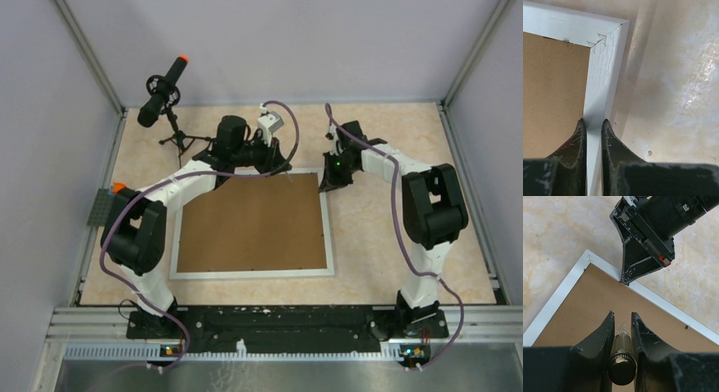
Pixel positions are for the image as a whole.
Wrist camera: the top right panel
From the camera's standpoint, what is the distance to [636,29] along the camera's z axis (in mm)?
126

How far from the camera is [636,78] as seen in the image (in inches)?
5.62

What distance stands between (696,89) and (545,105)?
13.0 centimetres

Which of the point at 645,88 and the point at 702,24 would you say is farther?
the point at 645,88

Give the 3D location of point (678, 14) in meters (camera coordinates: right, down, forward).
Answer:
(0.036, -0.053, 0.117)

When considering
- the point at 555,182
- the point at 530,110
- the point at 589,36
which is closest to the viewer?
the point at 555,182

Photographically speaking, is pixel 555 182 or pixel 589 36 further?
pixel 589 36

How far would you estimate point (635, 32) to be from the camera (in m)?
0.13

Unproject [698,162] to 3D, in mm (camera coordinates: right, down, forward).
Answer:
(69, 58, 165)

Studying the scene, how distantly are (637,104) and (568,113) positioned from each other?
2.48 inches

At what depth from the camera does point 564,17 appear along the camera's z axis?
4.21 inches

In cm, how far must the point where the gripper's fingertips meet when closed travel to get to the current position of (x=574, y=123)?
2.8

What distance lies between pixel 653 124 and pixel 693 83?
0.05m

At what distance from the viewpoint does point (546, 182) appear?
3.0 centimetres

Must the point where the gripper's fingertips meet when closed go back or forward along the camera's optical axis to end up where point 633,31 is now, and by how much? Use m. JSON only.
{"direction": "back", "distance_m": 0.020}

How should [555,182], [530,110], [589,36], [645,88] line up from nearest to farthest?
[555,182], [589,36], [645,88], [530,110]

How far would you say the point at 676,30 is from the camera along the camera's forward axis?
0.398 feet

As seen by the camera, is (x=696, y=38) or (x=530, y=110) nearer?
(x=696, y=38)

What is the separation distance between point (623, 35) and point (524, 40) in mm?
83

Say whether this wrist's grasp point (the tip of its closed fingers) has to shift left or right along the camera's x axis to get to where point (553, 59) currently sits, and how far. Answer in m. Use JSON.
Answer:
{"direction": "left", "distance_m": 0.034}

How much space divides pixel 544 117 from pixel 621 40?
0.357 feet

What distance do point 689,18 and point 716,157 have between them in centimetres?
11.6

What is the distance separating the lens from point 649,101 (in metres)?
0.15

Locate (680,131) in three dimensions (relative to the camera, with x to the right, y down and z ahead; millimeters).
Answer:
(50, 29, 155)

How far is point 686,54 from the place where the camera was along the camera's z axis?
127 millimetres

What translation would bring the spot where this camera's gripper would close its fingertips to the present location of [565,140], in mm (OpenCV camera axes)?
(-36, 22, 28)

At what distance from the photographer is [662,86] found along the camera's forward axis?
14.1 centimetres
